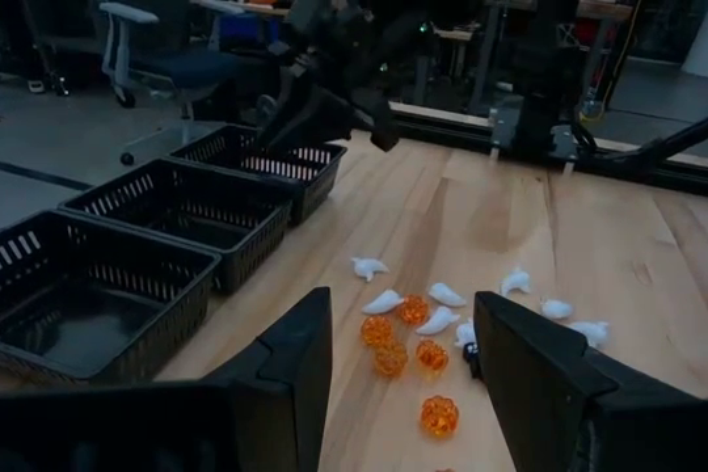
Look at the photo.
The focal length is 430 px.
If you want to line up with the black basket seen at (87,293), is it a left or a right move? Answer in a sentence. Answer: Measured against the claw, the black basket seen at (87,293) lies left.
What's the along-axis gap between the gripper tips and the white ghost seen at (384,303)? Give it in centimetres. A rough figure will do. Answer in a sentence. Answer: Ignoring sideways offset, the white ghost seen at (384,303) is ahead of the fingertips along the gripper's pointing direction by 20 centimetres.
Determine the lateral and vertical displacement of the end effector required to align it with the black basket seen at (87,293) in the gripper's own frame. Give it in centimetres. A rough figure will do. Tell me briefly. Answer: Move 24 centimetres to the left and 9 centimetres down.
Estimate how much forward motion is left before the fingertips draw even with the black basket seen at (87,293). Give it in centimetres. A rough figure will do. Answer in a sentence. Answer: To be level with the black basket seen at (87,293), the gripper must still advance 19 centimetres.
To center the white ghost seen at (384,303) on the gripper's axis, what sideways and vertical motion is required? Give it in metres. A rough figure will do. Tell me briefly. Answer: Move 0.01 metres to the left and 0.10 metres down.
